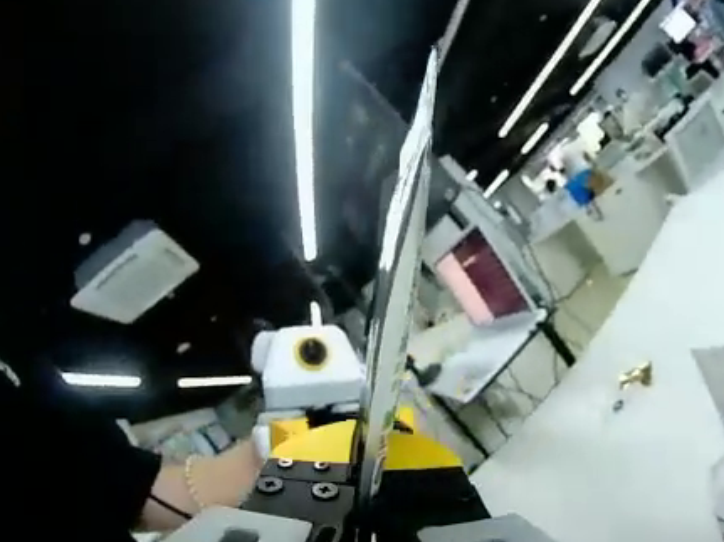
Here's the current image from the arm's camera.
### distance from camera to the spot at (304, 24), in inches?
64 inches

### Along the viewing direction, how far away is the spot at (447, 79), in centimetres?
336 centimetres

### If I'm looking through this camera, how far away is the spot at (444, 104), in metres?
3.77 metres

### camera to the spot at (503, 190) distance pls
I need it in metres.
5.20 metres

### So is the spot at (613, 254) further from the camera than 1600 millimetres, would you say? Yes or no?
yes

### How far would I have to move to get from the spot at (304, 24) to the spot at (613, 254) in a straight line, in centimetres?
290 centimetres

